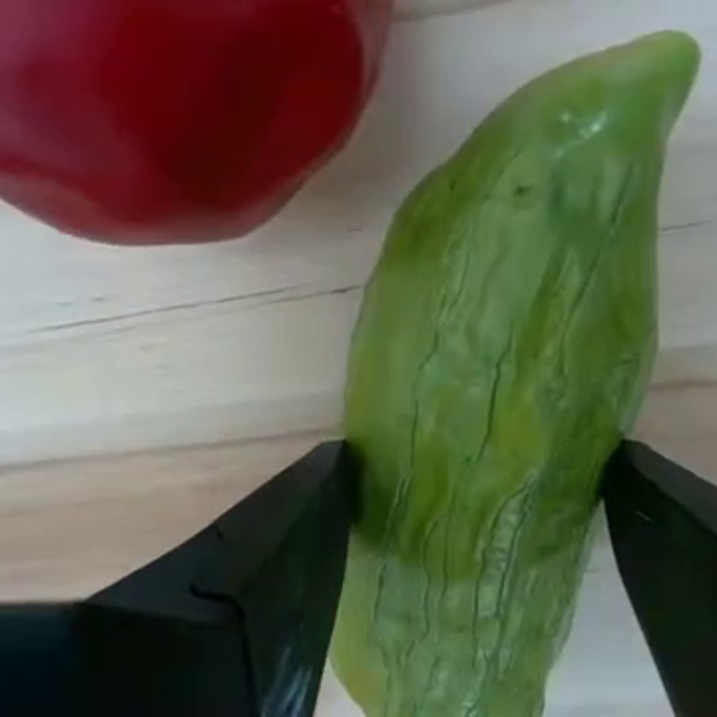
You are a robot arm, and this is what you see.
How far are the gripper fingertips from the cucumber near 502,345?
29 mm.
